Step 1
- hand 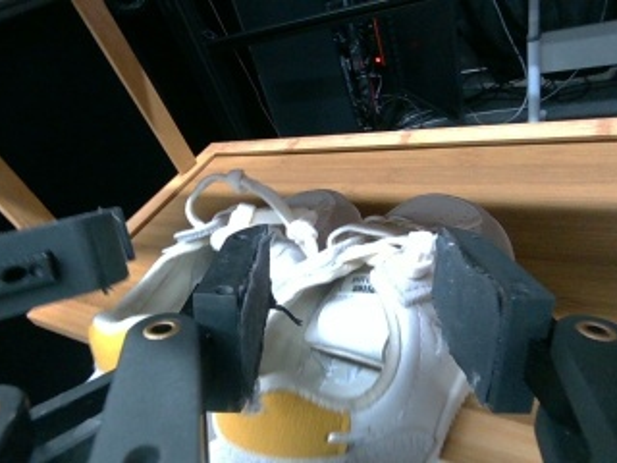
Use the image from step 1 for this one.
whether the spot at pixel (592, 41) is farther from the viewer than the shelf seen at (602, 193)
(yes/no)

Yes.

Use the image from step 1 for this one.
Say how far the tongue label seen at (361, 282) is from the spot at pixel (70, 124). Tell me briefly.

Approximately 122.9 cm.

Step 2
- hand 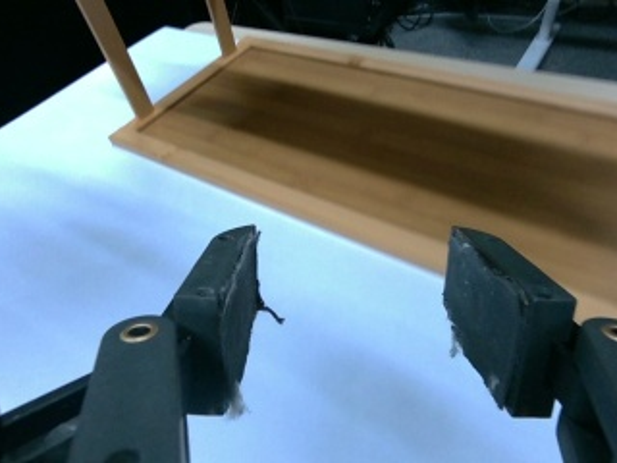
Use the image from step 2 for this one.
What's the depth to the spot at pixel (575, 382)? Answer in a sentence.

It's 6.4 cm away.

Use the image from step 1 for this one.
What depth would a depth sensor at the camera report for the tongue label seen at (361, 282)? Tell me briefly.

9.7 cm.

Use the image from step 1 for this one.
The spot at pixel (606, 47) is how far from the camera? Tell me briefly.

Estimated at 141.8 cm.

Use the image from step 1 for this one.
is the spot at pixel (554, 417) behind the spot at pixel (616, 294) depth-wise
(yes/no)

No.

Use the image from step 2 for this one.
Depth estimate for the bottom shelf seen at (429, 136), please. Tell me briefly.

35.7 cm, roughly.

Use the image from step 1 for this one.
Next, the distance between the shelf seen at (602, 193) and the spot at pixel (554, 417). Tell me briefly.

Somewhere around 19.5 cm.

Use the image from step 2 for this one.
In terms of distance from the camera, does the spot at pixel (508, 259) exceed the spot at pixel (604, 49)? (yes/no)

No.

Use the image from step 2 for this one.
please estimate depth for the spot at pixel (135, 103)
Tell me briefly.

41.9 cm, roughly.

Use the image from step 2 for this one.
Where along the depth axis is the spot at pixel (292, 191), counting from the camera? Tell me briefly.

Estimated at 33.0 cm.

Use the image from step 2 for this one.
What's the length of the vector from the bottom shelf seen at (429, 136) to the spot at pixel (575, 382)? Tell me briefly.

Roughly 31.8 cm in a straight line.

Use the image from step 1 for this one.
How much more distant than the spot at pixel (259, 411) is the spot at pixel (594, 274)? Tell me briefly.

9.8 cm farther.

